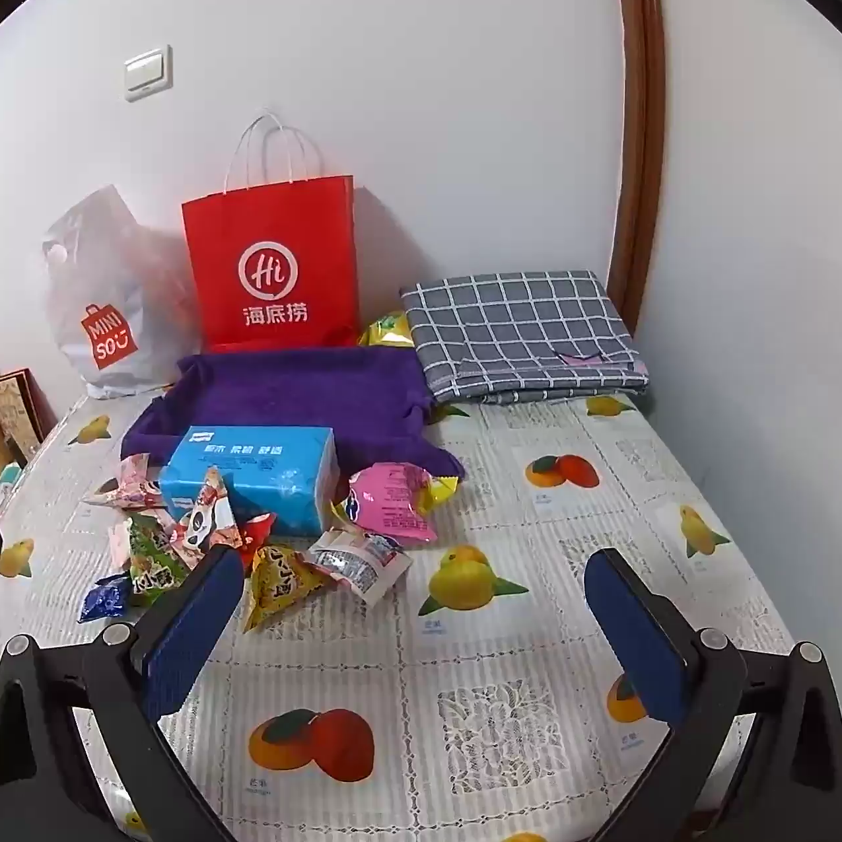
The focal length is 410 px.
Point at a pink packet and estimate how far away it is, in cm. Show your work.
Pixel: (381, 503)
Edge pixels: (387, 534), (397, 463)
Apparent size = sqrt((397 - 387)^2 + (534 - 463)^2) = 72 px
Physical size: about 5.6 cm
Depth = focal length * physical size / apparent size = 410 * 5.6 / 72 = 31.9 cm
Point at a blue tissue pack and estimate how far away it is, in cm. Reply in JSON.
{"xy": [282, 471], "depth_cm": 32.2}
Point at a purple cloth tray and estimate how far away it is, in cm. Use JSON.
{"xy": [374, 399], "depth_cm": 50.3}
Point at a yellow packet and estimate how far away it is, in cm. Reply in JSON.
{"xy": [282, 581], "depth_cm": 26.0}
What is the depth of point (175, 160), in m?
0.447
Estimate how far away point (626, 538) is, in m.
0.329
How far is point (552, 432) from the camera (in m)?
0.459
